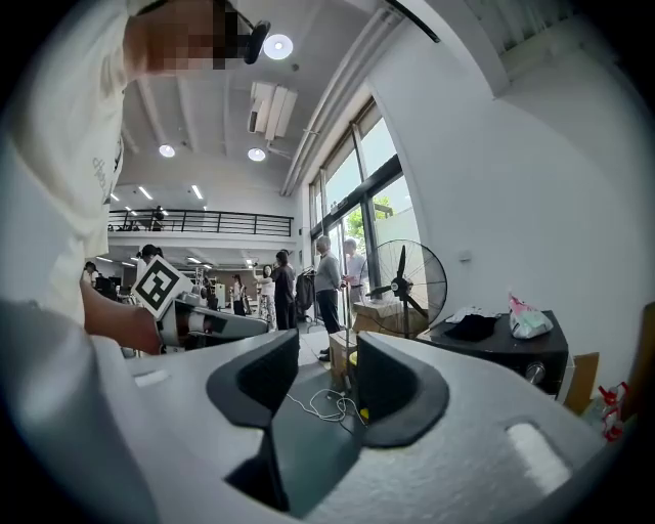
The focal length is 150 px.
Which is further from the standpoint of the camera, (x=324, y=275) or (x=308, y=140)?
(x=308, y=140)

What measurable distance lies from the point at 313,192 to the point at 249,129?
2.57 meters

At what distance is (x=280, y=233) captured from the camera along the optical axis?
5222 mm

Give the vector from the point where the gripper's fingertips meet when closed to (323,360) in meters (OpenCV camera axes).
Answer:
(-0.051, 1.429, 1.876)

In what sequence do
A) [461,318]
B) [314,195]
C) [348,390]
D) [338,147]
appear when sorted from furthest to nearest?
[314,195]
[338,147]
[348,390]
[461,318]

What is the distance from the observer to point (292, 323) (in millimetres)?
2352

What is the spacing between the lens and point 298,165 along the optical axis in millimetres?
4227

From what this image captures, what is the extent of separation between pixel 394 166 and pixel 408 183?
590 millimetres

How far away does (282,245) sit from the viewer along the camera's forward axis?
17.055 ft

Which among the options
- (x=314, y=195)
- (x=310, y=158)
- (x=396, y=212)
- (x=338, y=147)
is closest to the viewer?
(x=396, y=212)

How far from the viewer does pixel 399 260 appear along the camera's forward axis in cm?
120.8

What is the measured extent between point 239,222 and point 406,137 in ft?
16.40

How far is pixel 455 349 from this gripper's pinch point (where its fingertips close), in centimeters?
61.2

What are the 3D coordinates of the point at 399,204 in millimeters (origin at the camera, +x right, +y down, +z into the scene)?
(956, -712, 1904)

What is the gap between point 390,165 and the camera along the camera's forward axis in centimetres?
182.9

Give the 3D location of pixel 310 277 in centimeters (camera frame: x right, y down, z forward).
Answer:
(-44.9, 52.7, 396.0)

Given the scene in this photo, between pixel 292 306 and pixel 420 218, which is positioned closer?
pixel 420 218

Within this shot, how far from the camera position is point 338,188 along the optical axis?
3.34 meters

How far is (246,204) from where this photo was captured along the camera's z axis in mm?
4711

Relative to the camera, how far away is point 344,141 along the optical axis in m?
3.10

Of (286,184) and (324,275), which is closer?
(324,275)

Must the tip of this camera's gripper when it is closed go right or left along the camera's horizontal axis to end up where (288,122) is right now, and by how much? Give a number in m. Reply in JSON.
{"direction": "left", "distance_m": 0.970}

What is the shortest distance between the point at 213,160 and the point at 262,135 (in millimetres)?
2083

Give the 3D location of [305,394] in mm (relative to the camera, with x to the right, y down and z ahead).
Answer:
(-227, 1389, 1260)

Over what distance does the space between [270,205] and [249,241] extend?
4.798ft

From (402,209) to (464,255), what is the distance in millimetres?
1087

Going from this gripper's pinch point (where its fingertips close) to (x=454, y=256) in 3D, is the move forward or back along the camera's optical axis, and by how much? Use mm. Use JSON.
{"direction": "forward", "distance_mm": 925}
